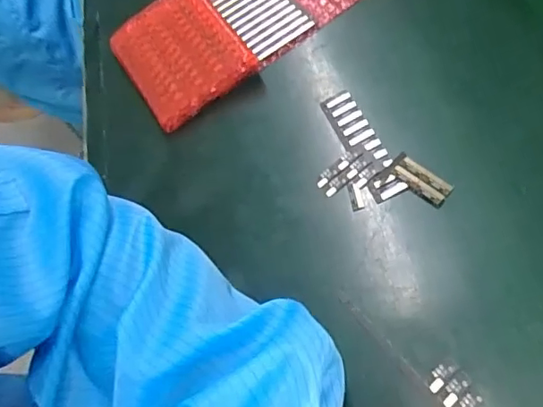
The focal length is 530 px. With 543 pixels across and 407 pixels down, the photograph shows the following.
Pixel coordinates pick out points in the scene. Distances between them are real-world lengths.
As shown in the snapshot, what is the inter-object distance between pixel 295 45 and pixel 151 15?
0.135m

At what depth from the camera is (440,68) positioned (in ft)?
1.289

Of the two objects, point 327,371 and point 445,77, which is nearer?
point 327,371

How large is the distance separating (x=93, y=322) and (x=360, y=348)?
0.496 feet

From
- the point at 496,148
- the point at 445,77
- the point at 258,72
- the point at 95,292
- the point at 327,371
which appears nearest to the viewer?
the point at 327,371

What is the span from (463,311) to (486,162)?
10.4cm

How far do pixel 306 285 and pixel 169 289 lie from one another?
0.087m

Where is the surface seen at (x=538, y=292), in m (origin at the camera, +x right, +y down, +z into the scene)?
(0.156, 0.052, 0.302)

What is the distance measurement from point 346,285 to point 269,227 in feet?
0.221

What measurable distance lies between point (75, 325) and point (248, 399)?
0.111 m

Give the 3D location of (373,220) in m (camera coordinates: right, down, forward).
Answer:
(0.070, 0.010, 0.353)

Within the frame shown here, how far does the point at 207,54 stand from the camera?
1.411 feet

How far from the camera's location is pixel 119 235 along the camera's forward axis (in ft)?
1.077

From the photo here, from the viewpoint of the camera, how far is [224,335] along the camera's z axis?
28.8 centimetres

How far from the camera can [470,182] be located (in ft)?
1.134

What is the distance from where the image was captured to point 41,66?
77.6 cm

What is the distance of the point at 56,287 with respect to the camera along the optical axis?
0.971ft

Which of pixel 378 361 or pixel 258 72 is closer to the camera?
pixel 378 361

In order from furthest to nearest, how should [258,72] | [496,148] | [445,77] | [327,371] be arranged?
[258,72] > [445,77] > [496,148] > [327,371]

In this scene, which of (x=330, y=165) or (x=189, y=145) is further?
(x=189, y=145)

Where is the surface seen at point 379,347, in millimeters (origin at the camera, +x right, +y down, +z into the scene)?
(65, 83, 319)

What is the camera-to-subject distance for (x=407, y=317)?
322 millimetres

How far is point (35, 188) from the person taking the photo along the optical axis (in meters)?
0.320
